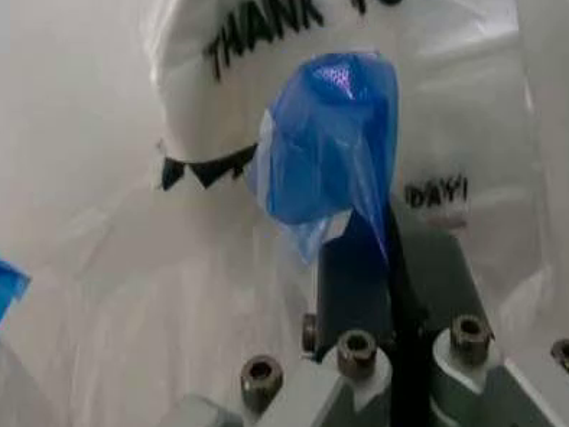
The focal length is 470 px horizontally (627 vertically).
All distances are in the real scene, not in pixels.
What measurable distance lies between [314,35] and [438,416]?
1.118 ft

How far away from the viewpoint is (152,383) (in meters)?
0.632

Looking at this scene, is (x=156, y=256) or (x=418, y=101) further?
(x=156, y=256)

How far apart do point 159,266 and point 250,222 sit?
5.43 inches

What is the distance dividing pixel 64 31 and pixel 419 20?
1.122 ft

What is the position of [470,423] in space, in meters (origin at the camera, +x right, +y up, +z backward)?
(0.034, -0.029, -0.084)

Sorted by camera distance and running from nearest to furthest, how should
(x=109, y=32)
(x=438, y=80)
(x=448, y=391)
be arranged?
(x=448, y=391)
(x=438, y=80)
(x=109, y=32)

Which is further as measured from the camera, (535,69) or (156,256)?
(156,256)

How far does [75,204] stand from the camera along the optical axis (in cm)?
55.4

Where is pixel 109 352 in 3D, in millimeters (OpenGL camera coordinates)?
(-226, -136, -632)

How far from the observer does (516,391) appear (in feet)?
0.235

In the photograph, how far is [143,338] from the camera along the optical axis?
606mm

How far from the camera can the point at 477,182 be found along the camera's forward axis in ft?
1.212

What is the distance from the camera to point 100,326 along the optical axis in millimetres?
618

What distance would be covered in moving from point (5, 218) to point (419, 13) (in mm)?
509

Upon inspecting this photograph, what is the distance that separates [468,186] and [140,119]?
1.059 ft

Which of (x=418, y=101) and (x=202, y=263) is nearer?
(x=418, y=101)

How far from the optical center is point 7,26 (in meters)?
0.493

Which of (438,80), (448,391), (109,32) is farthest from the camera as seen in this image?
(109,32)

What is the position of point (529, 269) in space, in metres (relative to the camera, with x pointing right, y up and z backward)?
(0.205, -0.035, -0.376)

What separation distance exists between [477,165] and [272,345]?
0.247 meters

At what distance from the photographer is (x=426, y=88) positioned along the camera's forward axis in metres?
0.360

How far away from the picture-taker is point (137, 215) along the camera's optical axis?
538 mm
